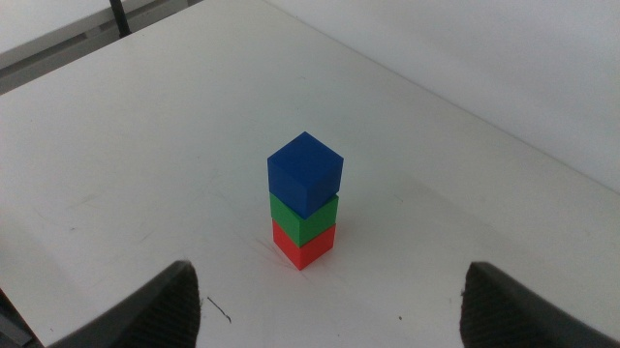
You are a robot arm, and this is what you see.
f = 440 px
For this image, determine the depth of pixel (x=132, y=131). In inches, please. 23.8 in.
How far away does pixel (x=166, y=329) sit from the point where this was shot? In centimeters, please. Depth: 9.3 cm.
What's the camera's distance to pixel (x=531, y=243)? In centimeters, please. 53.0 cm or so.
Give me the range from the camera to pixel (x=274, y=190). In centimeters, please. 42.5 cm or so.
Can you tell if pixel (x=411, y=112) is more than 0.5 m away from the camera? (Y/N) Y
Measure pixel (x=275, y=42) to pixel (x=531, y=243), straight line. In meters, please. I'd say 0.493 m.
